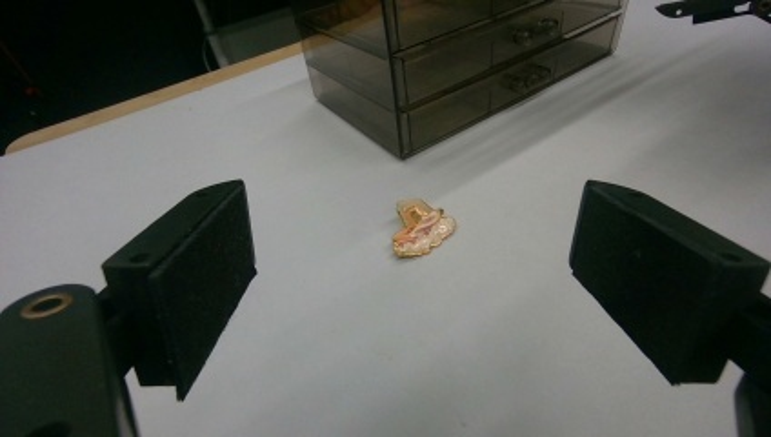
[request] Jaw opening for the small orange trinket?
[reply] 1.1 in
[request] Give me the depth of the small orange trinket.
[reply] 8.3 in
